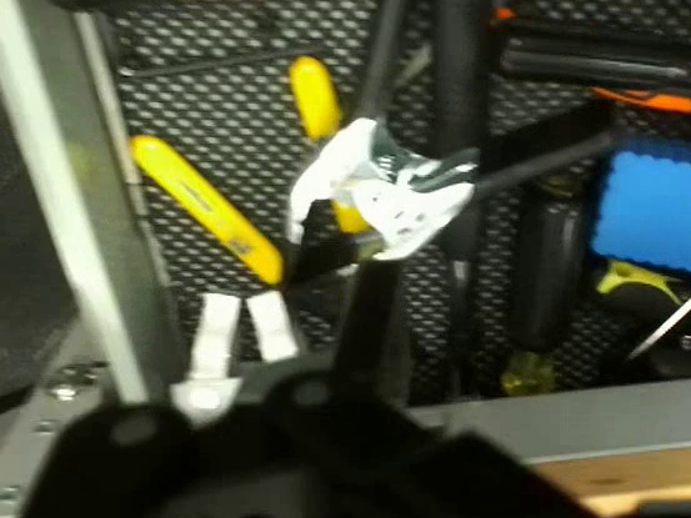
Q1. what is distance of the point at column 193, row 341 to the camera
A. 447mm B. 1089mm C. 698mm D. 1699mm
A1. A

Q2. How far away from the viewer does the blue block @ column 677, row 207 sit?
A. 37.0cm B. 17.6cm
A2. A

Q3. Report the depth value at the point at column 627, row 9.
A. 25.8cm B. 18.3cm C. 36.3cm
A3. C

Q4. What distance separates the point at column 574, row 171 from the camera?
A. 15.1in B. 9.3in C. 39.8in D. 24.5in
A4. A

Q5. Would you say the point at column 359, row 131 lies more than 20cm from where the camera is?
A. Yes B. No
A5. A

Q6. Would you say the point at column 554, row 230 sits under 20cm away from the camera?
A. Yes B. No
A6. B

